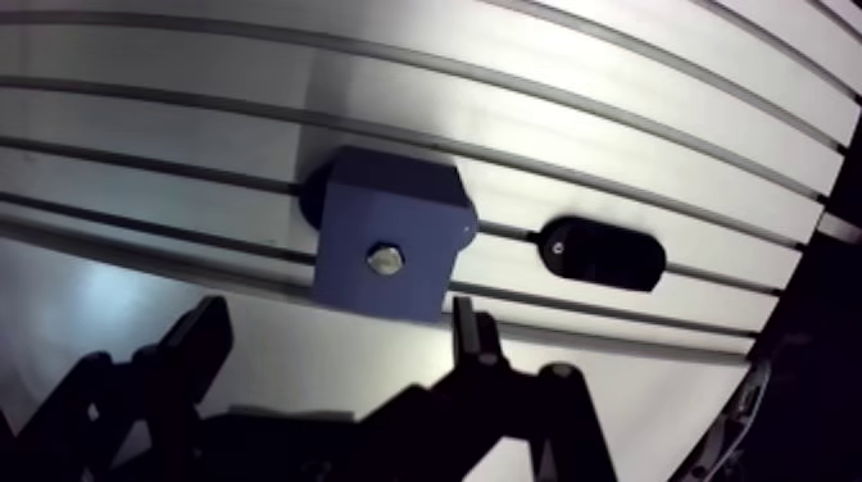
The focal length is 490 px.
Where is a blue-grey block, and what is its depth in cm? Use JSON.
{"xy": [397, 204], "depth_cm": 25.0}
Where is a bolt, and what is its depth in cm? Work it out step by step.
Pixel: (384, 260)
Edge pixels: (367, 259), (403, 259)
Size in the image = 403 − 367 = 36 px
Physical size ≈ 1.9 cm
Distance = focal length × physical size / size in the image = 490 × 1.9 / 36 = 25.9 cm
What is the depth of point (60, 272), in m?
0.323
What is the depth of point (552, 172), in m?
0.323
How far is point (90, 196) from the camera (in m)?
0.307
